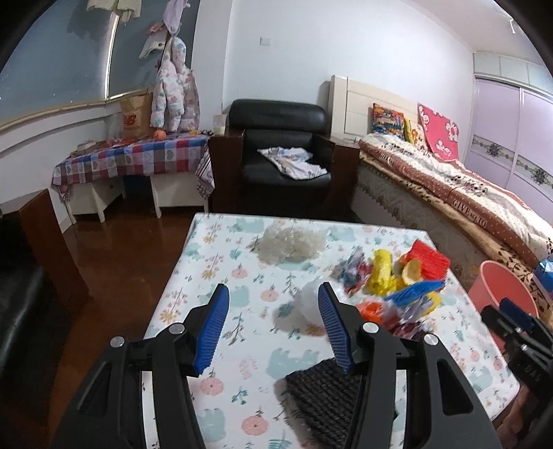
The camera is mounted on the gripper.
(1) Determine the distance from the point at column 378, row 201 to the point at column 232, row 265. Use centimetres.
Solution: 105.2 cm.
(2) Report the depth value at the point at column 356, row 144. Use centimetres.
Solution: 150.0 cm.
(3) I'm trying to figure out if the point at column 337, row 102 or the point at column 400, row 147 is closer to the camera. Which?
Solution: The point at column 400, row 147.
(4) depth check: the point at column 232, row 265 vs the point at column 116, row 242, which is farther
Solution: The point at column 116, row 242.
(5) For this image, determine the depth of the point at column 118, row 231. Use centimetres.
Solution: 117.9 cm.
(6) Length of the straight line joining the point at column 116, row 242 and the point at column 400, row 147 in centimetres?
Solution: 202.4 cm.
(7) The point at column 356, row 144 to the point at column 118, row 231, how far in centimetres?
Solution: 188.5 cm.
